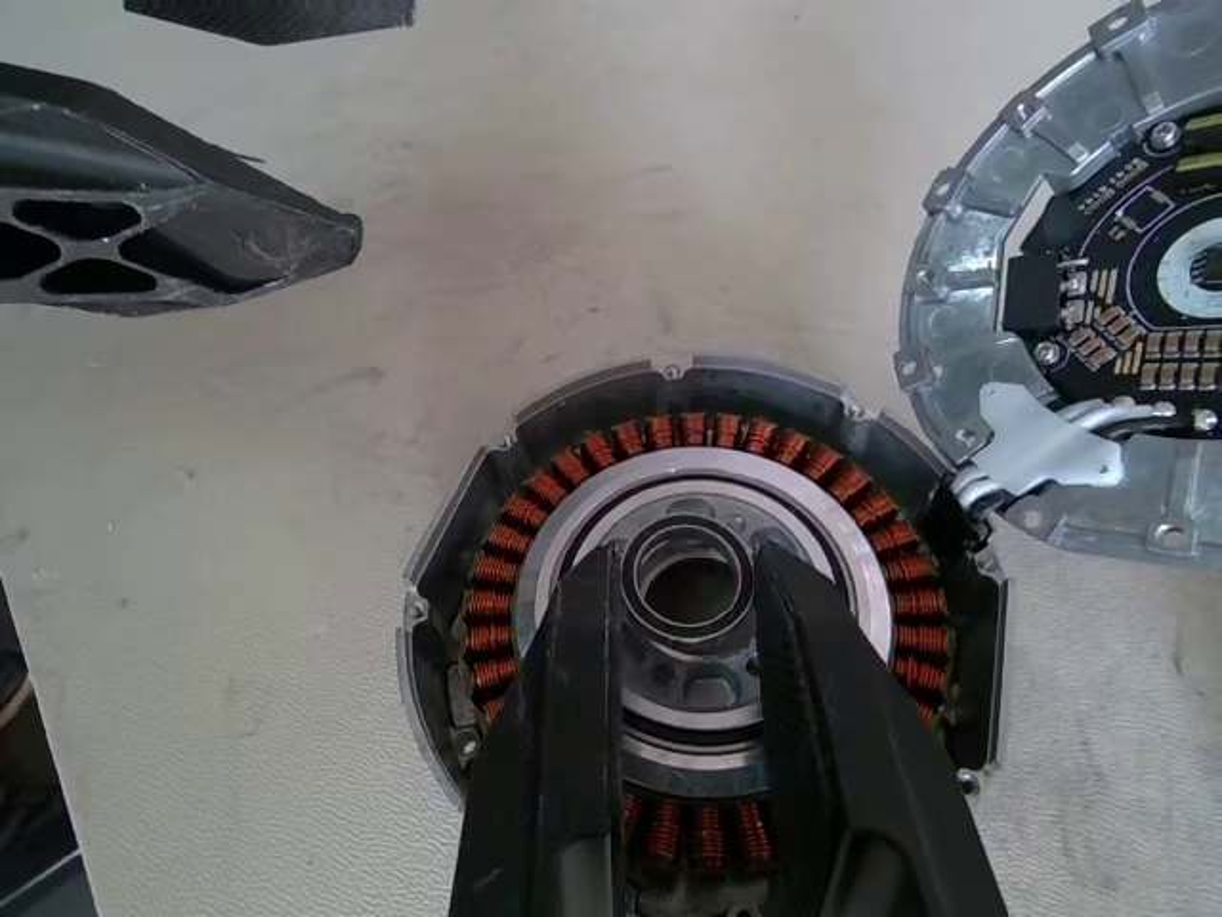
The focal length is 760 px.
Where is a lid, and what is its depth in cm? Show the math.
Location: (1058, 358)
Opposite edges: (1058, 65), (1058, 545)
Span in the image = 545 - 65 = 480 px
Actual span ≈ 7.2 cm
Distance from the camera = focal length × actual span / span in the image = 760 × 7.2 / 480 = 11.4 cm
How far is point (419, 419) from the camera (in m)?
0.16
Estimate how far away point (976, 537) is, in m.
0.10
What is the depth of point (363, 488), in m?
0.15
